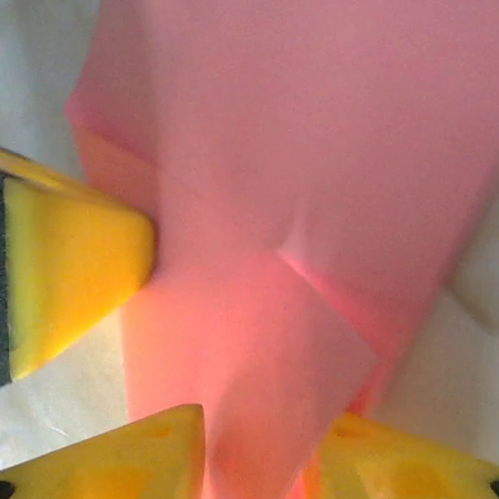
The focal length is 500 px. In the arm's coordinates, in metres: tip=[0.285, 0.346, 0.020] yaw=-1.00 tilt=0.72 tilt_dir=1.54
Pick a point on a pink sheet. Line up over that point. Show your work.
Pink sheet: at (310, 100)
Where the gripper would land: (275, 416)
Error right in the picture ≈ 0.007 m
Error up in the picture ≈ 0.061 m
Picture right, in the arm's axes = (cos(yaw), sin(yaw)) = (cos(-1.00), sin(-1.00)) = (0.540, -0.841)
Picture up, in the arm's axes = (-sin(yaw), cos(yaw)) = (0.841, 0.540)
Move = error right · picture right + error up · picture up = 0.007 · (0.540, -0.841) + 0.061 · (0.841, 0.540) = (0.055, 0.027) m
Target = tip + move = (0.285, 0.346) + (0.055, 0.027) = (0.340, 0.373) m
Distance to move = √(0.055² + 0.027²) = 0.061 m
Lined up to begin with (within 0.02 m)? 0.061 ≥ 0.02, so no
